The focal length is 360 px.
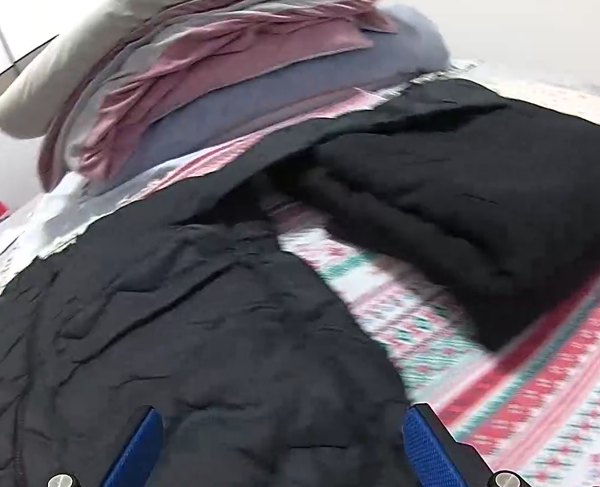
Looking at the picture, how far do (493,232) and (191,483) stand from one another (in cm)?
21.7

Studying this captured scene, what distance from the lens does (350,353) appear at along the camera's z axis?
208mm

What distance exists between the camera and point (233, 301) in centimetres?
26.1

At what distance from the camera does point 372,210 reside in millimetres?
274

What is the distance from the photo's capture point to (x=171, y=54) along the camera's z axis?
58.4 centimetres

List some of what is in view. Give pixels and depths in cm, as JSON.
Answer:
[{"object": "folded black garment", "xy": [487, 193], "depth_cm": 20.4}]

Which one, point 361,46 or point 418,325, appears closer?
point 418,325

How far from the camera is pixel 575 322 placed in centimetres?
19.5

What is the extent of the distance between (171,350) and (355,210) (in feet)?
0.590

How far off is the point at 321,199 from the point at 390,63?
22.93 inches

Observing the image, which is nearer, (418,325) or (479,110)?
(418,325)

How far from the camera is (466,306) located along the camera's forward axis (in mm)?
214

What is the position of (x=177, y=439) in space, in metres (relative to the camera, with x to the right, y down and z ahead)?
(-0.071, 0.112, 0.176)

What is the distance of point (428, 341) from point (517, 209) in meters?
0.104

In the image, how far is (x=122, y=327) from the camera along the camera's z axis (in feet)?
0.901

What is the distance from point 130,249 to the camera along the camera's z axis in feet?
1.201

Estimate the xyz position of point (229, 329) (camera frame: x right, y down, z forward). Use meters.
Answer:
(-0.049, 0.059, 0.240)

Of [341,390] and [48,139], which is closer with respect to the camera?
[341,390]
